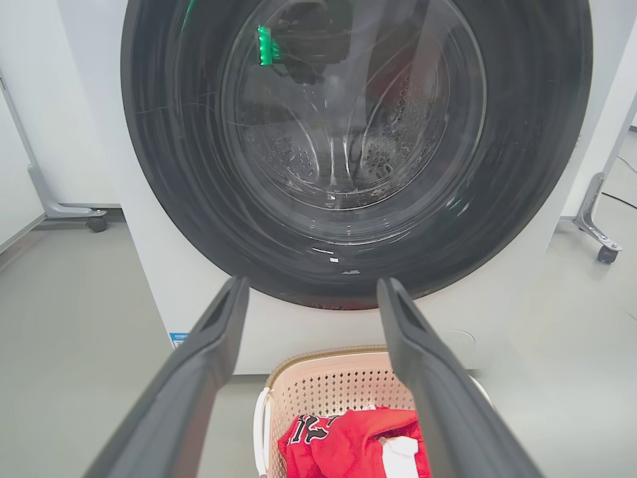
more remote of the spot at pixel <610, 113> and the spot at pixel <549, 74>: spot at pixel <610, 113>
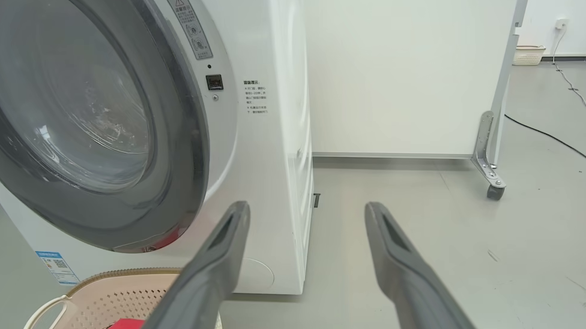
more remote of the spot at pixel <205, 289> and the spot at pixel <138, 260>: spot at pixel <138, 260>
